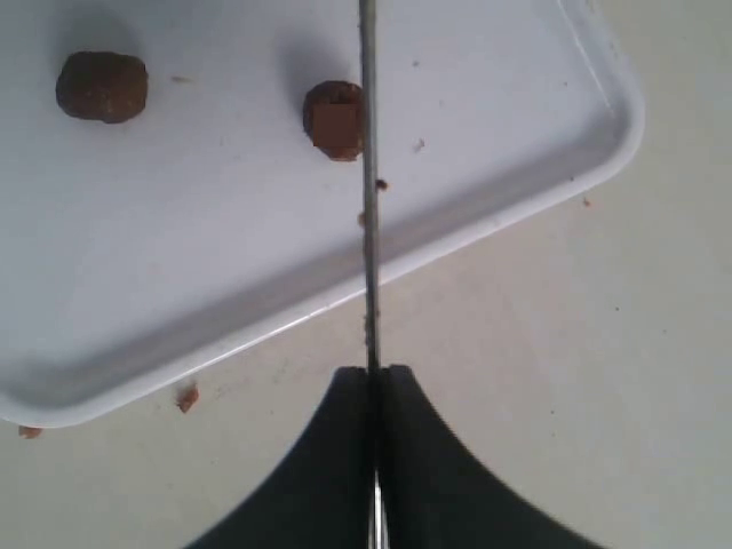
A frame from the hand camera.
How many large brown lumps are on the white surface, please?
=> Two brown lumps.
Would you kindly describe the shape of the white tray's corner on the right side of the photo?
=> The corner of the tray is rounded.
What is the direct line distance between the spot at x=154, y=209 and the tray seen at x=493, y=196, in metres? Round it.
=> 0.12
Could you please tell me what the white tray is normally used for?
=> A tray is normally used for holding or carrying items.
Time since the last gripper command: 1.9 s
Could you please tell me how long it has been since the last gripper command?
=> It has been 1.9 s since the last gripper command.
